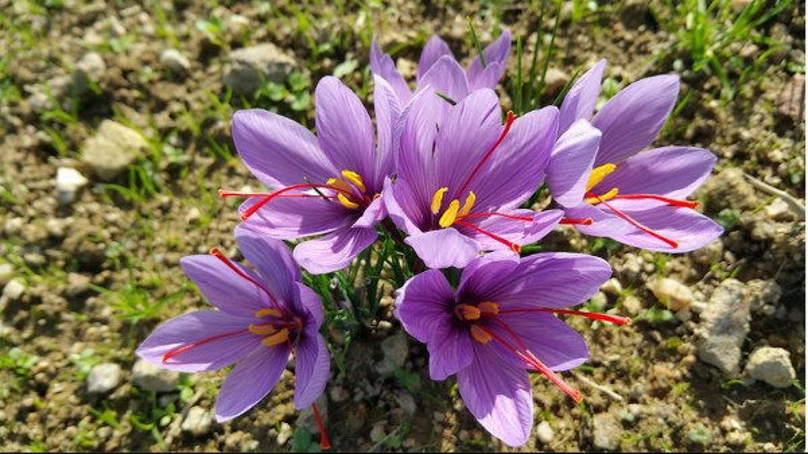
**Question:** What would you say the width of the small stone near column 770, row 367 is?
**Answer:** 17 millimeters

**Question:** Along the viewing direction, how far away is the cluster of purple flowers near column 445, row 225?
**Answer:** 195 millimeters

**Question:** I'm about to grab the saffron crocus flower near column 504, row 330. How wide is it?
**Answer:** 54 millimeters

**Question:** Please give distance of the pebble near column 723, row 326 from the purple petal near column 661, row 173.
**Answer:** 78 millimeters

**Question:** What size is the cluster of purple flowers near column 445, row 225 along its longest edge?
**Answer:** 165 millimeters

**Question:** Please identify which of the purple petal near column 661, row 173 and the small stone near column 770, row 367 is nearest the camera.
**Answer:** the purple petal

**Question:** Between the pebble near column 723, row 326 and the saffron crocus flower near column 504, row 330, which is at greater depth?
**Answer:** the pebble

